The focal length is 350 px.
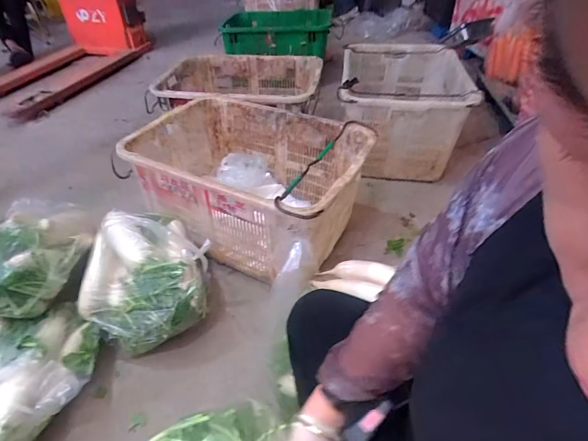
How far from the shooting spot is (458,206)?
0.948ft

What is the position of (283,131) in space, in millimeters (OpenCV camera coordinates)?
(-40, -299, 1183)

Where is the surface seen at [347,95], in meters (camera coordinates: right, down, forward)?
(0.181, -0.435, 1.248)

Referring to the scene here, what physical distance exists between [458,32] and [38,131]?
201.9 cm

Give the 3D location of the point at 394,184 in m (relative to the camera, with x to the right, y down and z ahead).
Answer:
(0.392, -0.144, 1.433)

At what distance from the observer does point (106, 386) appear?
2.609 feet

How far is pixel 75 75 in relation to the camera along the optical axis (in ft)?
6.315

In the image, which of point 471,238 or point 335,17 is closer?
point 471,238

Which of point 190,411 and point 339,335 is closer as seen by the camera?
point 339,335

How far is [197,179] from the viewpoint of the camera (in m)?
0.848

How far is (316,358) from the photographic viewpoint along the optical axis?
0.623m

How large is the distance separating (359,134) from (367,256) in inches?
15.42

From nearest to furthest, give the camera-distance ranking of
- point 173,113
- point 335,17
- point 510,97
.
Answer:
point 173,113, point 510,97, point 335,17

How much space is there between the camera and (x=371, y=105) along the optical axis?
1.211 m

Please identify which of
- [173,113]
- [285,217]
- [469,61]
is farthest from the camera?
[469,61]

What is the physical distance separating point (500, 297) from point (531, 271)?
0.029 meters

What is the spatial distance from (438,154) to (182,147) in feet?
3.080

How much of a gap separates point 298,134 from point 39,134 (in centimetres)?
137.1

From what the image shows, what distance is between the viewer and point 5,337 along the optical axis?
69.1 cm

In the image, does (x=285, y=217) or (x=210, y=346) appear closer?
(x=285, y=217)

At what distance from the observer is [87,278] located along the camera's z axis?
84.7 centimetres

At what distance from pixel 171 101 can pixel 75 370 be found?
0.948 meters

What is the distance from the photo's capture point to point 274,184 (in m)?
1.333
